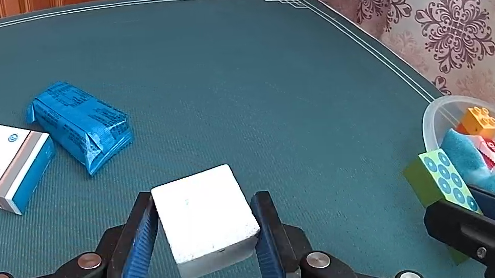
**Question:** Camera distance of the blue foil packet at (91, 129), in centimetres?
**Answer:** roughly 21.6cm

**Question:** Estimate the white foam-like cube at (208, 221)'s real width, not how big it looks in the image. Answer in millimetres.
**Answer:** roughly 29mm

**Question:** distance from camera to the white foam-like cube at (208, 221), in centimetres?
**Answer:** roughly 9.9cm

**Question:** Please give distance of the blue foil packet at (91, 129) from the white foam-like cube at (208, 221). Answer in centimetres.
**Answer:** roughly 14.6cm

